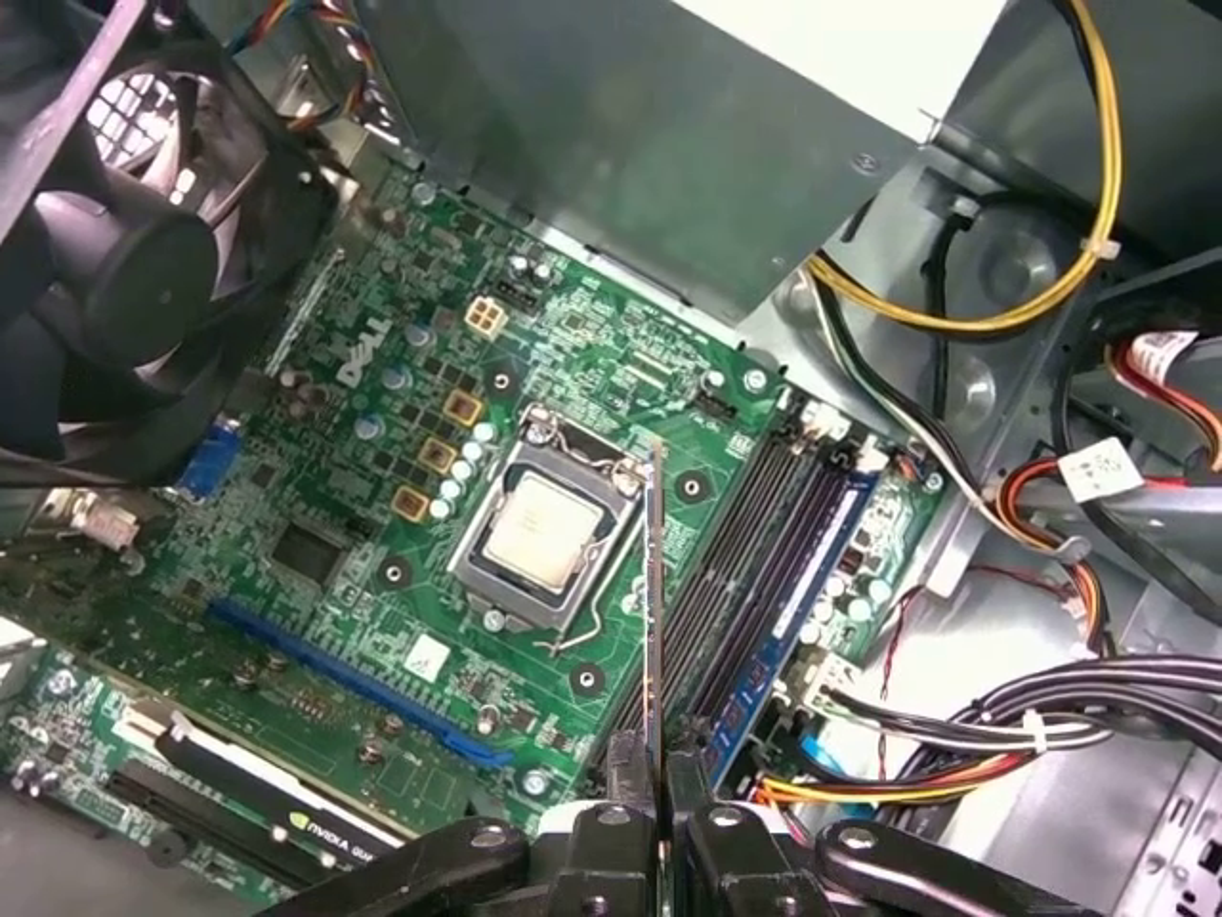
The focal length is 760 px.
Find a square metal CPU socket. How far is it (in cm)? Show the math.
Pixel: (554, 516)
Endpoints: (503, 611), (595, 438)
Apparent size = sqrt((595 - 503)^2 + (611 - 438)^2) = 196 px
Physical size ≈ 6.7 cm
Distance = focal length * physical size / apparent size = 760 * 6.7 / 196 = 26.0 cm
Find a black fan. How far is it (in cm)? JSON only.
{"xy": [163, 209], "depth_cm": 15.2}
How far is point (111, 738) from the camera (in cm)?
25.2
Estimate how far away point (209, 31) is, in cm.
13.2
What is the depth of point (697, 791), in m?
0.118
